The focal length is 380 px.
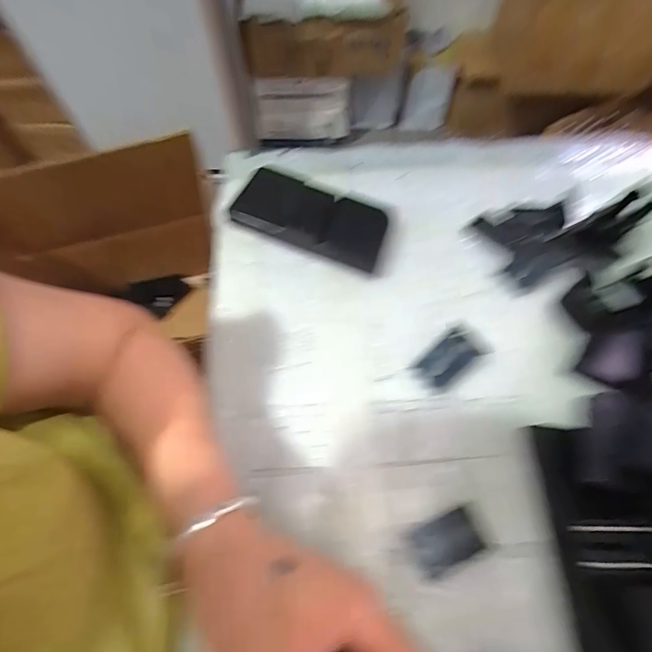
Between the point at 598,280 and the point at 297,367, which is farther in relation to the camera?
the point at 598,280

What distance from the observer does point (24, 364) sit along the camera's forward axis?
0.773 feet

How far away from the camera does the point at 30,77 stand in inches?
43.78

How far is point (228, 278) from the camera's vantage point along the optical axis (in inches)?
15.10

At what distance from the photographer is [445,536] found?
283 mm

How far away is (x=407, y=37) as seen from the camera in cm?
121.1

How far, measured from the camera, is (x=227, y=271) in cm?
38.6

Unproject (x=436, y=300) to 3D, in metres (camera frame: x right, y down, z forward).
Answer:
(0.107, -0.024, 0.372)

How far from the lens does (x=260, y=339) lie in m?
0.353

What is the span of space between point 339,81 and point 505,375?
1.295m

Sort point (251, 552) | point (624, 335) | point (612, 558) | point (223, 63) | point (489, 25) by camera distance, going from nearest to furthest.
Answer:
point (251, 552)
point (612, 558)
point (624, 335)
point (223, 63)
point (489, 25)

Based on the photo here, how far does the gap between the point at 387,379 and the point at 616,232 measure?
0.906ft

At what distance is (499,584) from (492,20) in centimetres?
161.0

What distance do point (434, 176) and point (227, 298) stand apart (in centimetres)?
26.0

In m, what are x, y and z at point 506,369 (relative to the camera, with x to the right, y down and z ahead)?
(0.160, 0.039, 0.341)

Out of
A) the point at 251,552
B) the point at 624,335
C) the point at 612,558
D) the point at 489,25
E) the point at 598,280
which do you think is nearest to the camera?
the point at 251,552

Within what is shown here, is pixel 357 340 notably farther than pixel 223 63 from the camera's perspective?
No

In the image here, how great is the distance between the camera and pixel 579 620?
25.5 cm

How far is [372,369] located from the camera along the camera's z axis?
0.346 meters

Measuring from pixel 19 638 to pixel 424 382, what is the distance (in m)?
0.287

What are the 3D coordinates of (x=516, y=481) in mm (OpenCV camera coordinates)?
(146, 120, 296)

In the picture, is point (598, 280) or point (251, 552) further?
point (598, 280)

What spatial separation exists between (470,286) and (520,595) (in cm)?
25.1
